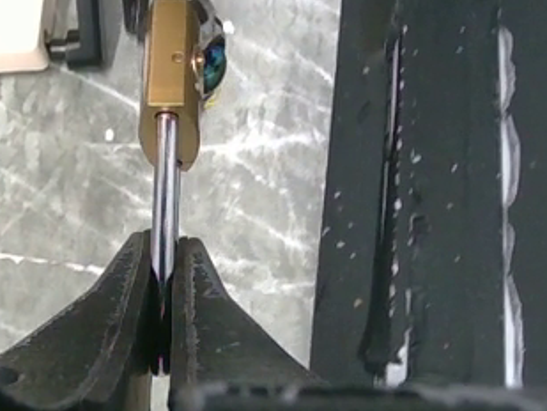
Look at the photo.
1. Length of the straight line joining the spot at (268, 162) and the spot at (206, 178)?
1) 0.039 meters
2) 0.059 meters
1
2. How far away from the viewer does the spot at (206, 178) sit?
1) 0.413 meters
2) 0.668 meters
1
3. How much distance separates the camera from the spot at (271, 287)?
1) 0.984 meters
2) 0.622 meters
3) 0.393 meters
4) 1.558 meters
3
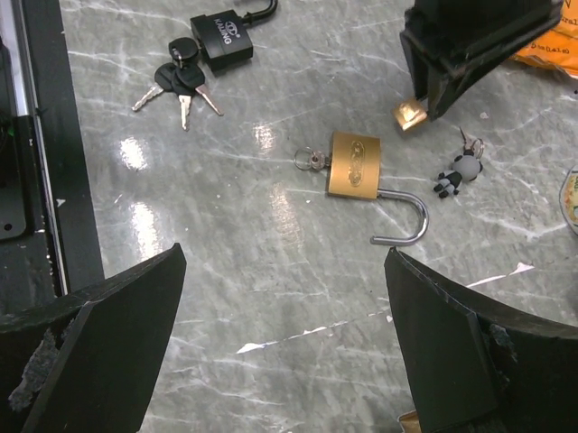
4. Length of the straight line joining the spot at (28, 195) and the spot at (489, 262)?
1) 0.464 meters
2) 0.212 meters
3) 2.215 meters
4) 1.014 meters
1
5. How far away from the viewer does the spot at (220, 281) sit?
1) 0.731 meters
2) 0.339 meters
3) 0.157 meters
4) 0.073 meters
2
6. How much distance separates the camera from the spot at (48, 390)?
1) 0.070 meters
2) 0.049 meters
1
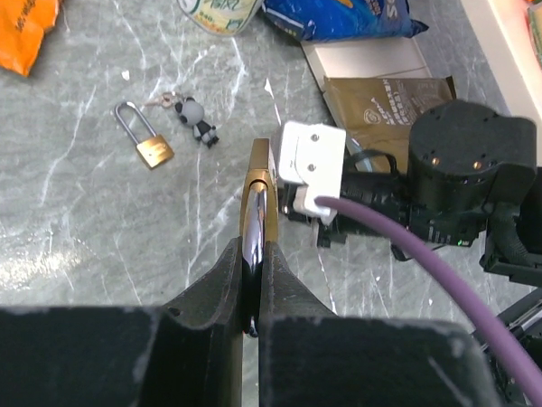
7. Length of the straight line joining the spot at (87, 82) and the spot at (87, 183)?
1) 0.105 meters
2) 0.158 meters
1
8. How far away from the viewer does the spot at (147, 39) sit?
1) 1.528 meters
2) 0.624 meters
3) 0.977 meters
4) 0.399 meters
4
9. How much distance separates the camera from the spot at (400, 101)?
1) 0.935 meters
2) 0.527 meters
2
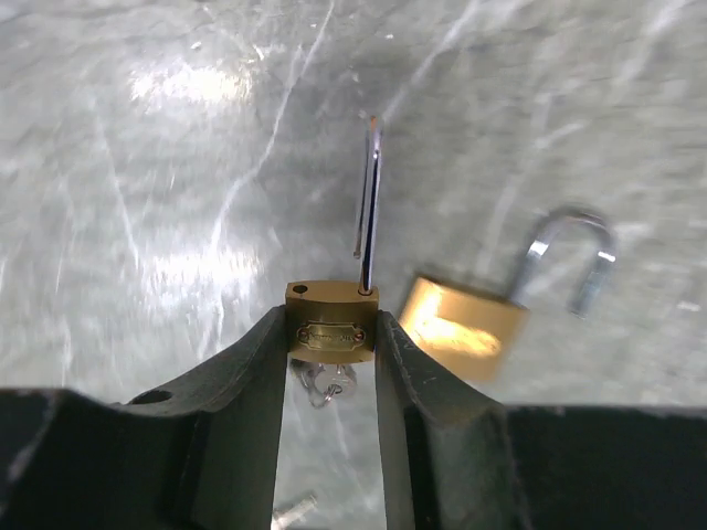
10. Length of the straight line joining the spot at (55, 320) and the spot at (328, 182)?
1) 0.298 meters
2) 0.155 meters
2
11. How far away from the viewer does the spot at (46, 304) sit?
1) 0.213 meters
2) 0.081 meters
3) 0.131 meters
1
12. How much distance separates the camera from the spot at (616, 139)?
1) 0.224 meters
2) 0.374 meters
1
